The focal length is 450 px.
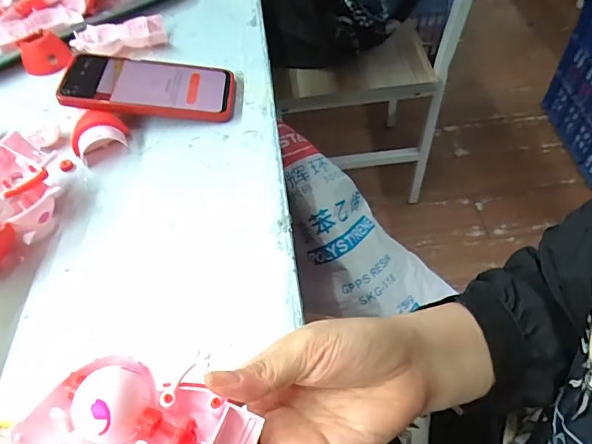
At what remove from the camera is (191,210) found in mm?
405

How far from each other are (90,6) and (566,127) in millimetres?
1286

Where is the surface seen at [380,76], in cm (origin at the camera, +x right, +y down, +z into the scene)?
(18.1, -31.2, 96.8)

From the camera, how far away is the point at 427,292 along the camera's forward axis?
2.964ft

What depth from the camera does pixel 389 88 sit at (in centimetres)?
92.5

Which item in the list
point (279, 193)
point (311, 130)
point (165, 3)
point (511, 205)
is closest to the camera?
point (279, 193)

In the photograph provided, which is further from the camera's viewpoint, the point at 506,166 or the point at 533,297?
the point at 506,166

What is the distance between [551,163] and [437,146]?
324 mm

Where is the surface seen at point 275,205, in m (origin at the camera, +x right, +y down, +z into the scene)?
(-0.018, -0.014, 0.391)

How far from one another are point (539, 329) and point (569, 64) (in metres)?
1.195

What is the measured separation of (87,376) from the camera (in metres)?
0.223

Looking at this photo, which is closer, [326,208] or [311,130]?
[326,208]

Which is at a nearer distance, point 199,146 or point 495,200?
point 199,146

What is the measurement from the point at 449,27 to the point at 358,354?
0.733 metres

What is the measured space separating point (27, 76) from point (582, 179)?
1343 millimetres

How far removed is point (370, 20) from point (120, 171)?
0.617m

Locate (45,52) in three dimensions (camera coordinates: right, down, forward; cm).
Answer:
(-28.8, -19.4, 51.7)

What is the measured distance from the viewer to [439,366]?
0.847 feet

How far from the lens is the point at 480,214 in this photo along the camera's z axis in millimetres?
1234

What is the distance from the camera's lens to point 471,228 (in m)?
1.207

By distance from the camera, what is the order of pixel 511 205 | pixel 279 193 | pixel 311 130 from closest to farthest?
1. pixel 279 193
2. pixel 511 205
3. pixel 311 130

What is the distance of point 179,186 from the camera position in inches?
16.41

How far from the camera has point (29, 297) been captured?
0.342 meters
